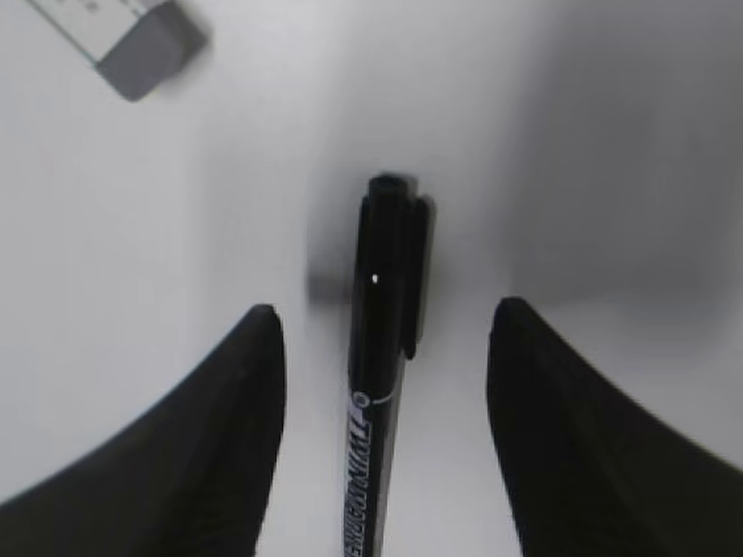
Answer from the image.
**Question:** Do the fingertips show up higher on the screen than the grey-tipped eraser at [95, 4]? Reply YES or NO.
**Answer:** NO

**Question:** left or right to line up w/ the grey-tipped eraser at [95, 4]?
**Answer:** left

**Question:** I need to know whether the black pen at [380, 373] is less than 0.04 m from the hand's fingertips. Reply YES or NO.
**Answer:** YES

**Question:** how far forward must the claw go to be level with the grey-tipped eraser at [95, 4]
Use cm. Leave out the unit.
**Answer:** 0.9

